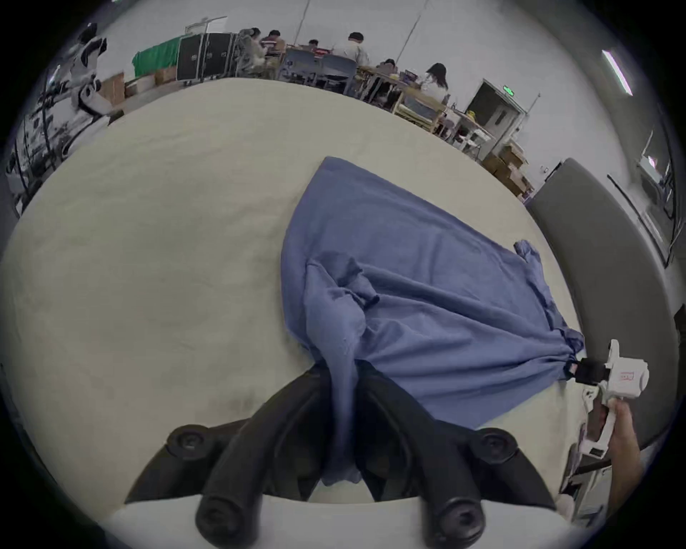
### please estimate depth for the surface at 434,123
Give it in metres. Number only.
1.862

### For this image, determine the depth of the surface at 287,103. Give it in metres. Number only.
0.446

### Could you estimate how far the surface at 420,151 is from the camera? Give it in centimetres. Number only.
50.7

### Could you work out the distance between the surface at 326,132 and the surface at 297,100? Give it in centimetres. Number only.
32.1

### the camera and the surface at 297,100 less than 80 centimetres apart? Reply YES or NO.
YES.

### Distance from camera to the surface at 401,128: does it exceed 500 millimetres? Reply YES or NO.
YES.

